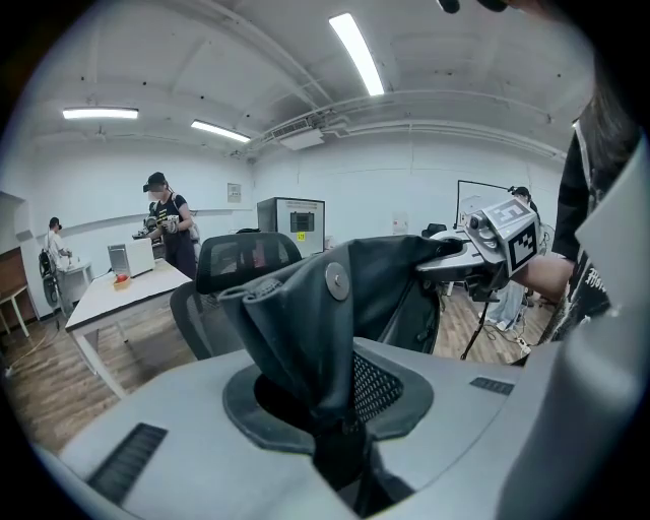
i need the depth for the point at (240, 193)
(Unit: m)
=> Close to 4.08m.
Is it the case that the point at (272, 163) lies farther from the camera than the point at (234, 141)? Write 1 for yes and 0 for no.
=> 1
Quick check: how far is the point at (240, 193) from the point at (314, 237), in m?
=> approx 4.24m
what depth is the point at (442, 280) at
(Unit: m)
=> I'd estimate 0.19m.
Estimate how far from the lens the point at (247, 134) is. (Unit: m)
=> Somewhere near 2.91m.
How far is the point at (314, 237) from me, looking through this camera, in m?
=> Approximately 1.20m.
What is the Euclidean distance between the point at (313, 144) and the point at (442, 280), in m?
=> Just about 3.96m.
please estimate depth for the point at (313, 144)
(Unit: m)
=> The point at (313, 144) sits about 3.04m away.
